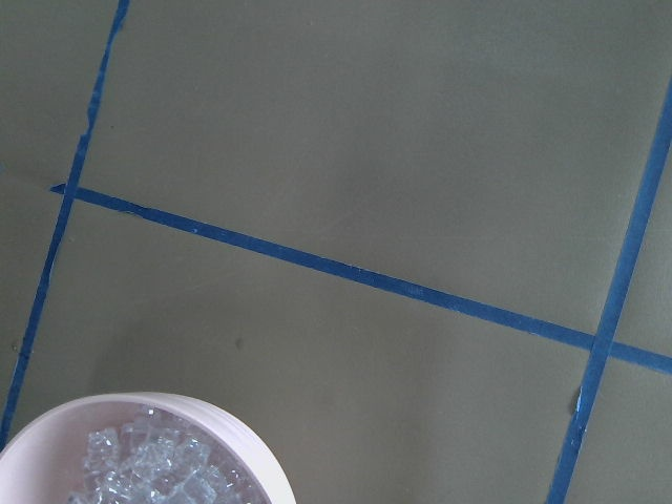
Estimate depth: the spot at pixel 574,86. (Unit: centimetres) Round it. The distance between the camera and the spot at pixel 574,86 comes out to 32 cm.
Which of these is closer to the viewer: the spot at pixel 169,68 or the spot at pixel 51,447? Checking the spot at pixel 169,68 against the spot at pixel 51,447, the one with less depth is the spot at pixel 51,447.
The spot at pixel 51,447 to the spot at pixel 259,349, how far in centimetres? Round it. Going straight from the spot at pixel 51,447 to the spot at pixel 259,349 covers 14 cm.
How far into the scene is the spot at pixel 259,349, counting from the camera in centimetres? Round it. Seen from the camera, the spot at pixel 259,349 lies at a depth of 35 cm.
Between the spot at pixel 237,476 and the spot at pixel 222,135, what's closest to the camera? The spot at pixel 237,476 and the spot at pixel 222,135 differ in depth, and the closer of them is the spot at pixel 237,476.
Give the 3D distance separating the spot at pixel 169,68 and the spot at pixel 222,135. (Unit: centimetres) Round it. The 3D distance between the spot at pixel 169,68 and the spot at pixel 222,135 comes to 7 cm.
Give me the range from the camera to the spot at pixel 419,195. (Unit: centimetres) Round it. The range from the camera to the spot at pixel 419,195 is 33 cm.
